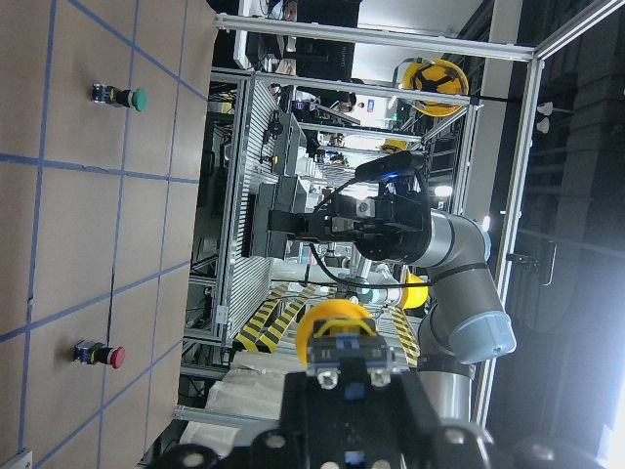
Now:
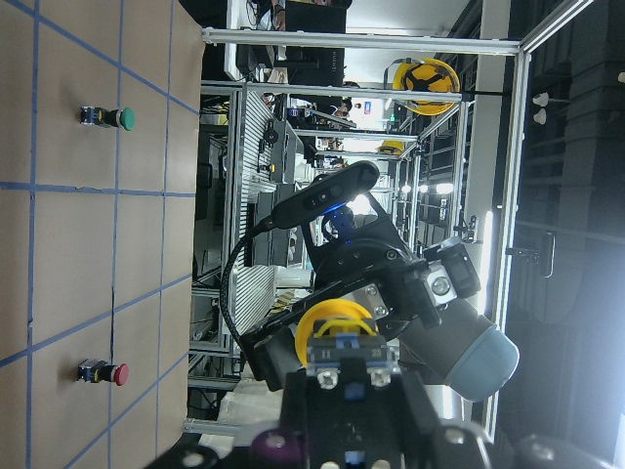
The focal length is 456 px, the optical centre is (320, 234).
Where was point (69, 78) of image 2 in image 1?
[83, 54]
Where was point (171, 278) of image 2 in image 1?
[170, 264]
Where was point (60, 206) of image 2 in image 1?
[66, 184]
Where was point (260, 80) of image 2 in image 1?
[268, 70]
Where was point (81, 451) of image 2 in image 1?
[73, 433]
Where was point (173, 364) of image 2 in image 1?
[167, 350]
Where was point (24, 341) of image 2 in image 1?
[24, 318]
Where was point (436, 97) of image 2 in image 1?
[444, 98]
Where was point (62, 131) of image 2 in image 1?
[72, 107]
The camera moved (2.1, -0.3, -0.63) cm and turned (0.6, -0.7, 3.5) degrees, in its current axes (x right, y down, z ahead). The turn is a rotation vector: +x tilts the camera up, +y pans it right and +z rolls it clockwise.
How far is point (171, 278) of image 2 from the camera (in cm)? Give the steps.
Match in image 1: (170, 264)
Lens distortion: small
With the camera's turn undone = (170, 264) rotated by (-0.6, 0.7, -3.5) degrees = (178, 278)
Disparity in x = 178 - 171 = 7 px, too small to triangulate
Depth ≈ 119.1 cm
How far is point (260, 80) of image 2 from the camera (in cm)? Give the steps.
Match in image 1: (268, 70)
Lens distortion: small
With the camera's turn undone = (268, 70) rotated by (-0.6, 0.7, -3.5) degrees = (264, 79)
Disparity in x = 264 - 260 = 4 px, too small to triangulate
Depth ≈ 233.5 cm
